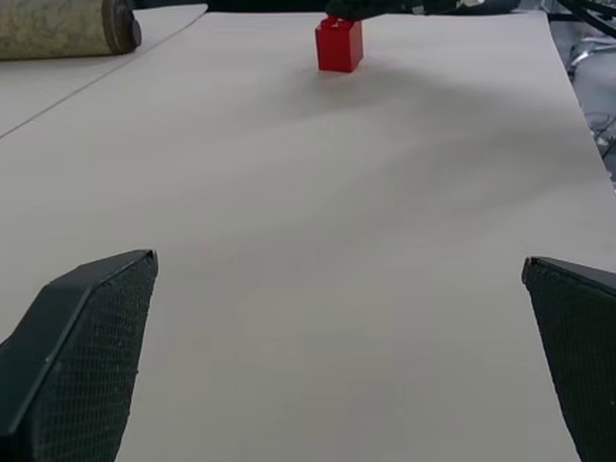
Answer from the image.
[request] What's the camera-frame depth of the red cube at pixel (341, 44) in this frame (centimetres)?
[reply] Estimated at 49.3 cm.
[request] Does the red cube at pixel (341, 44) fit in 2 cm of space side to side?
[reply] No.
